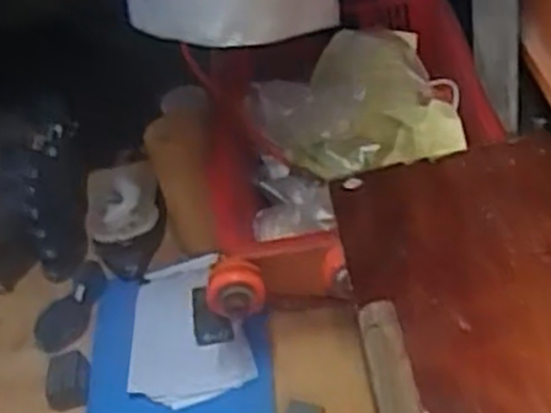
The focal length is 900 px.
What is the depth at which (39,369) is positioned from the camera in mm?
1125

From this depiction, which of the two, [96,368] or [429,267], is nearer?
[429,267]

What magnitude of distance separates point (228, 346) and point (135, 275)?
195 mm

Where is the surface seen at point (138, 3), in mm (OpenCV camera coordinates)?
(-123, -182, 803)

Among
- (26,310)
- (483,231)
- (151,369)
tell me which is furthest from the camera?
(26,310)

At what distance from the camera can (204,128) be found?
3.806ft

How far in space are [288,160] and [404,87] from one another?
0.617ft

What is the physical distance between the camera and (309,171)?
1.25 metres

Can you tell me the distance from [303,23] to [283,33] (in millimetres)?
19

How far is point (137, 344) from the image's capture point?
3.686 feet

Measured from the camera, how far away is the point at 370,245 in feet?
2.97

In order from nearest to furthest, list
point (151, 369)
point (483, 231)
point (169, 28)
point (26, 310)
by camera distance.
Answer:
point (169, 28)
point (483, 231)
point (151, 369)
point (26, 310)

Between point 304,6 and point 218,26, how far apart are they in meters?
0.08

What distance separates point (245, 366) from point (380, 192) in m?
0.27

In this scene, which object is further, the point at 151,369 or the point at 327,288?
the point at 151,369

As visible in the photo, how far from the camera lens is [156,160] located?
3.790ft

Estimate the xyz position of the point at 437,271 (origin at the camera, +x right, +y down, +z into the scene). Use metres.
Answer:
(0.152, 0.061, 0.855)

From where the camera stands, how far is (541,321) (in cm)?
79.6

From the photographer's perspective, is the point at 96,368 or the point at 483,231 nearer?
the point at 483,231

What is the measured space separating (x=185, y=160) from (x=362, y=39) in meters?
0.34

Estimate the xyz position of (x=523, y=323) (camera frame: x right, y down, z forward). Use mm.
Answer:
(216, 102, 795)

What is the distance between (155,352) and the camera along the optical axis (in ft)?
3.66

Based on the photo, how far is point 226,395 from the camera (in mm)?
1043
